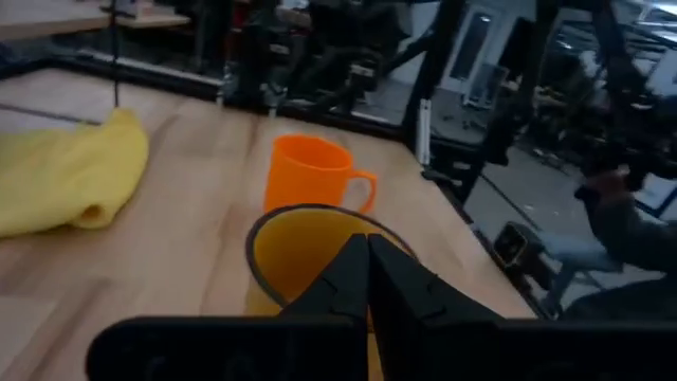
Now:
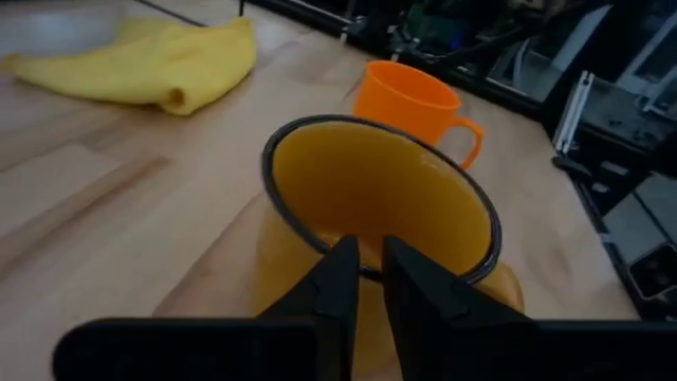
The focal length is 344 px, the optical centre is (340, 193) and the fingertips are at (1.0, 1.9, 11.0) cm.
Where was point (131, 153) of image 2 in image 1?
[65, 285]
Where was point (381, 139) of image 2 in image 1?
[320, 218]
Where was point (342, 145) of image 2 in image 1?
[290, 231]
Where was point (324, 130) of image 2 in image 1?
[279, 223]
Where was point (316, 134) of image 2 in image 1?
[276, 228]
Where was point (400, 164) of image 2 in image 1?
[338, 233]
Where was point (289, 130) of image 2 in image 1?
[256, 230]
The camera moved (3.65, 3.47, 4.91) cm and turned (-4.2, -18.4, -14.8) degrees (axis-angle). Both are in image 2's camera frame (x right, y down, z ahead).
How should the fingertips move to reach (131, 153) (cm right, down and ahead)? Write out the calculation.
Same point in image 1: (65, 285)
Lens distortion: small
Corrected for the turn = (65, 285) rotated by (4.2, 18.4, 14.8) degrees = (206, 198)
Parallax in x = 206 - 131 = 75 px
Pixels from centre = 206 - 340 = -134 px
Depth = (focal length × move right - pixels from centre × move ahead) / parallax = (344 × 3.65 - (-134) × 4.91) / 75 = (1255.6 - (-657.94)) / 75 = 1913.54 / 75 = 25.5 cm
Right of the camera = (x - centre x) × depth / focal length = (131 - 340) × 25.5 / 344 = -15.5 cm
Down from the camera = (y - centre y) × depth / focal length = (153 - 193) × 25.5 / 344 = -3.0 cm
From the fingertips = (right, down, depth) - fingertips = (-15.5, -3.0, 25.5) - (1.0, 1.9, 11.0) = (-16.5, -4.9, 14.5) cm
Between the fingers? no
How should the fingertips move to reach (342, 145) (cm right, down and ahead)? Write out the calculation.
Same point in image 1: (290, 231)
Lens distortion: small
Corrected for the turn = (290, 231) rotated by (4.2, 18.4, 14.8) degrees = (395, 206)
Parallax in y = 206 - 145 = 61 px
Pixels from centre = 206 - 193 = 13 px
Depth = (focal length × move down - pixels from centre × move ahead) / parallax = (344 × 3.47 - 13 × 4.91) / 61 = (1193.68 - 63.83) / 61 = 1129.85 / 61 = 18.5 cm
Right of the camera = (x - centre x) × depth / focal length = (342 - 340) × 18.5 / 344 = 0.1 cm
Down from the camera = (y - centre y) × depth / focal length = (145 - 193) × 18.5 / 344 = -2.6 cm
From the fingertips = (right, down, depth) - fingertips = (0.1, -2.6, 18.5) - (1.0, 1.9, 11.0) = (-0.9, -4.5, 7.5) cm
Between the fingers? no
